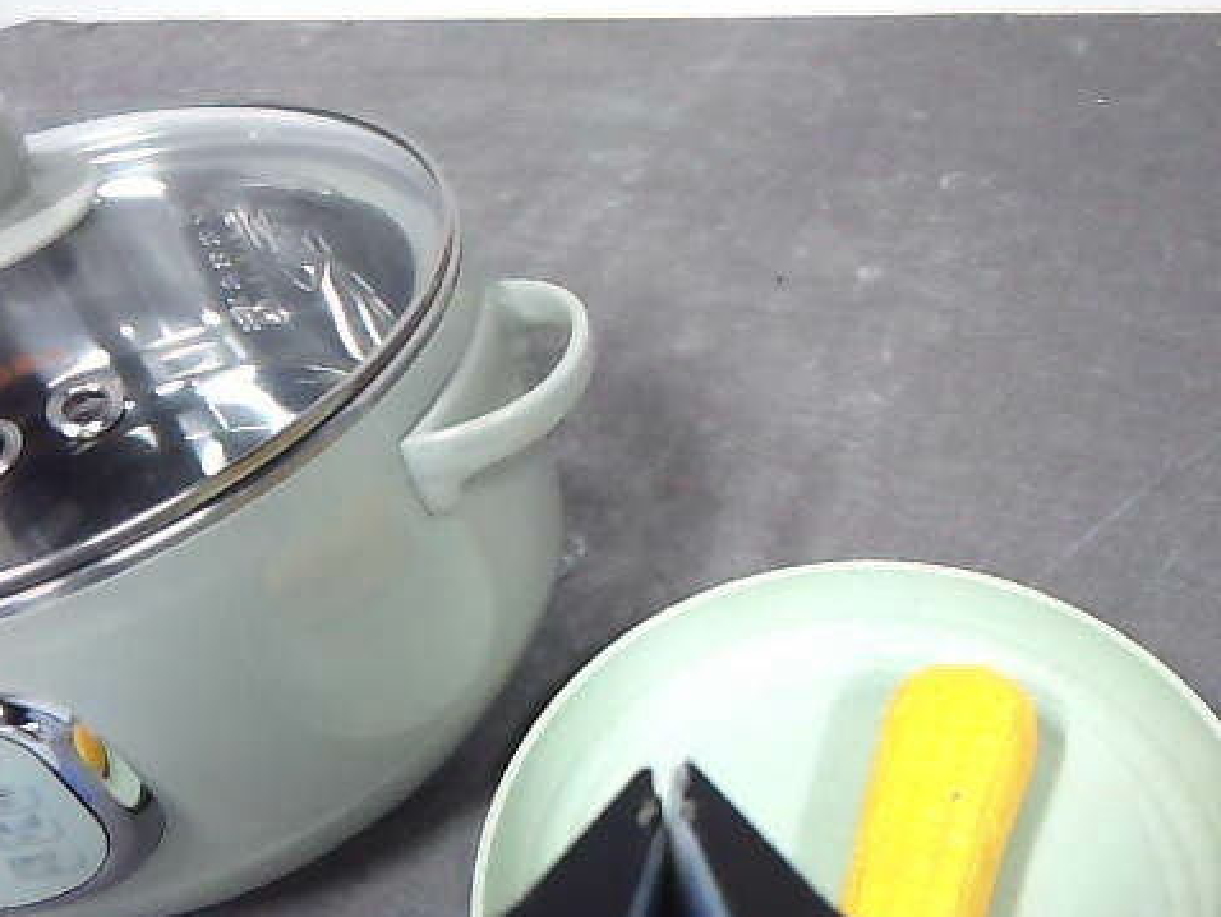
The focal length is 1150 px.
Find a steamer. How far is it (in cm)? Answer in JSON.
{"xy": [295, 629], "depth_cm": 26.6}
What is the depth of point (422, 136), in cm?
67.3
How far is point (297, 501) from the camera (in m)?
0.26
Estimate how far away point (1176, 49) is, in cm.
60.1
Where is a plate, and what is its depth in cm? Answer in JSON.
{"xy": [1160, 859], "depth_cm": 29.3}
